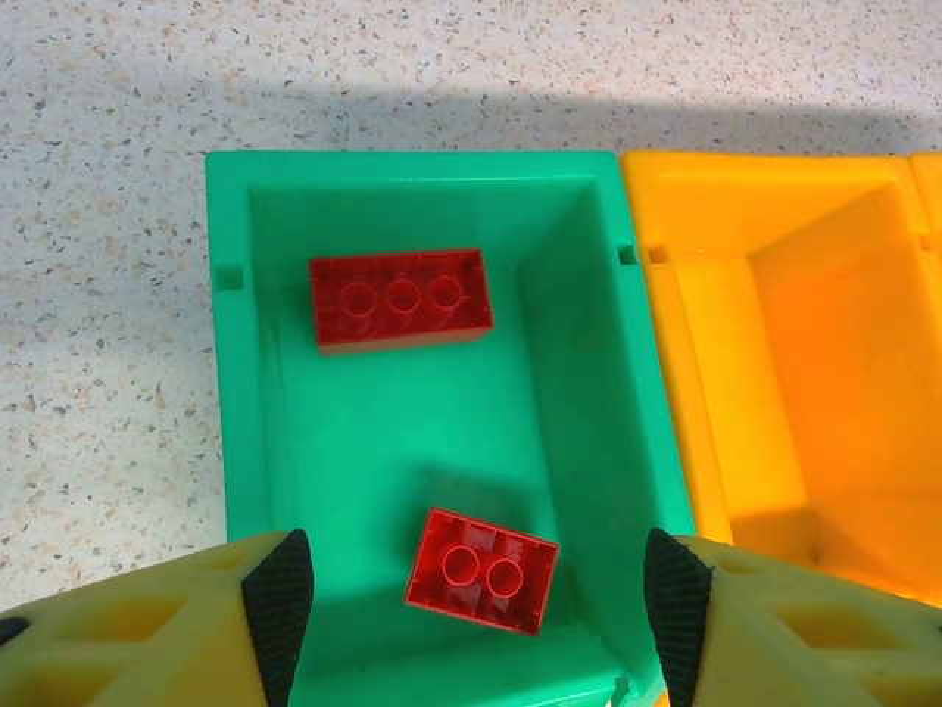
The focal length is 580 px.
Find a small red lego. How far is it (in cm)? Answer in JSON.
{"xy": [482, 573], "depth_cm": 19.5}
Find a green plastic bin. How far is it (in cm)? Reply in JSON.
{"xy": [532, 427], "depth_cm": 23.2}
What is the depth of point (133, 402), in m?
0.202
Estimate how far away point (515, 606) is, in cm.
19.7
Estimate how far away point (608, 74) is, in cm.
28.4
